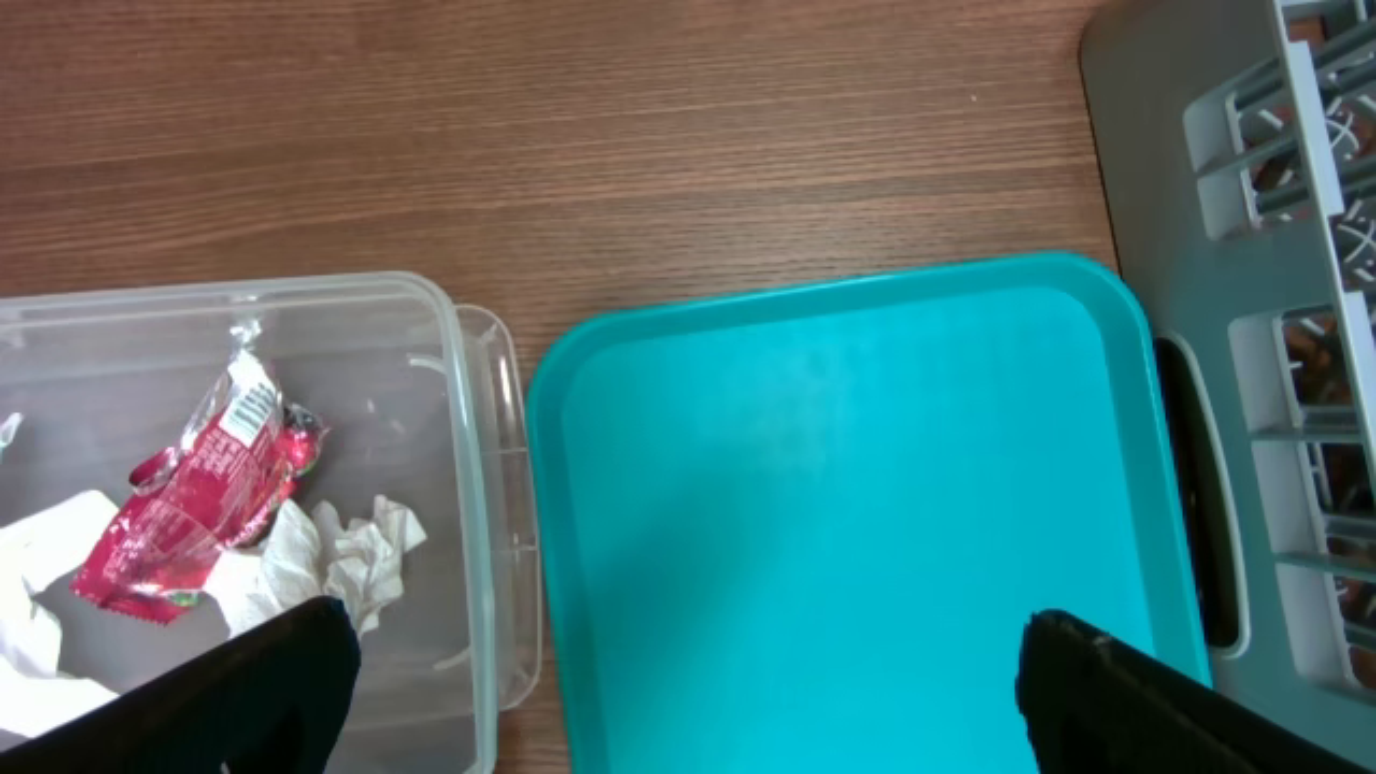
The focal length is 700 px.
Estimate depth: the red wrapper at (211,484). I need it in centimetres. 29.8 centimetres.
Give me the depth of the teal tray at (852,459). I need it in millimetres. 343 millimetres.
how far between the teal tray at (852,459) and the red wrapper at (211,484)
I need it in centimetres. 28.9 centimetres.
